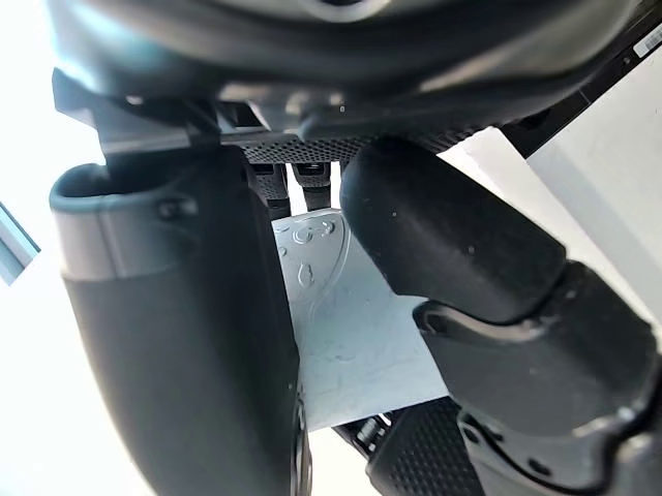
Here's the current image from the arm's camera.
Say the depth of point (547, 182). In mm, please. It's 359 mm away.
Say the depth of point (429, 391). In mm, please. It's 91 mm away.
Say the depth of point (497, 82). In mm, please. It's 46 mm away.
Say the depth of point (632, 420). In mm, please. It's 48 mm away.
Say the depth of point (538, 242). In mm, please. It's 56 mm away.
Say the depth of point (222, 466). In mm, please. It's 53 mm away.
